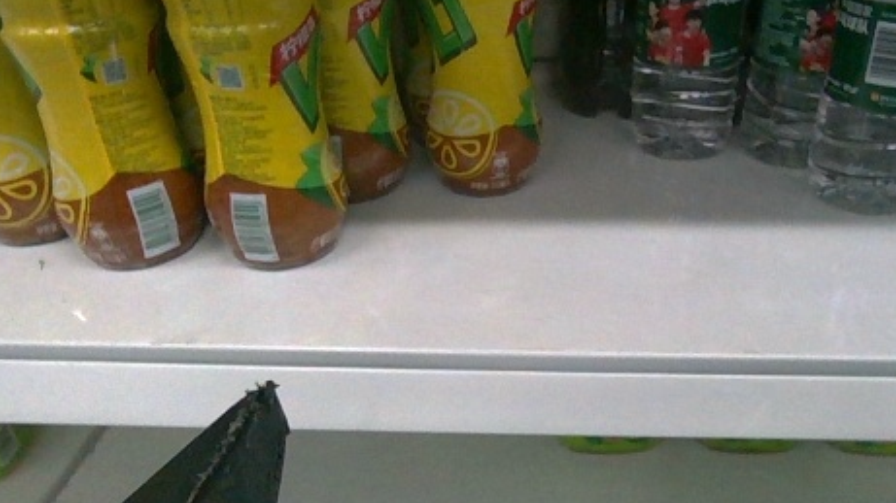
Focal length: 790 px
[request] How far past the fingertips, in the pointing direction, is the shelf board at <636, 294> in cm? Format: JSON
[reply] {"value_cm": 23.4}
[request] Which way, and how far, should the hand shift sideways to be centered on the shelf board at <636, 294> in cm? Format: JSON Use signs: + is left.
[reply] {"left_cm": -4.4}
